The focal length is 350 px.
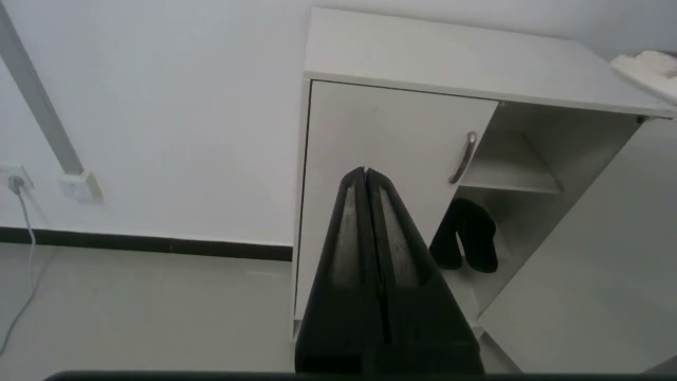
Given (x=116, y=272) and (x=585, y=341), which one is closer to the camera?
(x=585, y=341)

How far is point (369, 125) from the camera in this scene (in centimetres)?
47.4

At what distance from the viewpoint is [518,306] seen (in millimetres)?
803

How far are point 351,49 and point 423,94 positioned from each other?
4.94 inches

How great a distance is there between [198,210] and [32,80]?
464 mm

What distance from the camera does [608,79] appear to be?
54.1 centimetres

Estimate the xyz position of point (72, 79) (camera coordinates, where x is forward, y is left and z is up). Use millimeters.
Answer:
(736, 567, 243)

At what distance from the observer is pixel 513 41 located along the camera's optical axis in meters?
0.63

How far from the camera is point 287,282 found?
1105 millimetres

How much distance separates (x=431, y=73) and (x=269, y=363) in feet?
2.75

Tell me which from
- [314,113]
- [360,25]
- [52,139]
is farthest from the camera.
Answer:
[52,139]

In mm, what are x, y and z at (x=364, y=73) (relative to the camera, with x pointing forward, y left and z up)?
(430, -33, 149)

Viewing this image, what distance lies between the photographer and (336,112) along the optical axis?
456mm

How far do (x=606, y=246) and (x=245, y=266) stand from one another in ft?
3.09

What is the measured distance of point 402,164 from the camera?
52.5cm

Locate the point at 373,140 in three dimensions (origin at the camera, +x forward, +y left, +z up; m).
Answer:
(0.491, -0.051, 0.075)

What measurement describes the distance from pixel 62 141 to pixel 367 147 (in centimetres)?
77.9

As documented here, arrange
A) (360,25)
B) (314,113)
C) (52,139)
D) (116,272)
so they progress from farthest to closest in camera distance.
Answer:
(116,272) → (52,139) → (360,25) → (314,113)

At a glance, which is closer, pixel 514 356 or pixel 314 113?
pixel 314 113

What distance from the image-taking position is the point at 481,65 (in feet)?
1.69

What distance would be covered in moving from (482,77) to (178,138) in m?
0.69

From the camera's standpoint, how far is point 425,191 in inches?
22.31

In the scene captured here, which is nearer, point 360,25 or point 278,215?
point 360,25
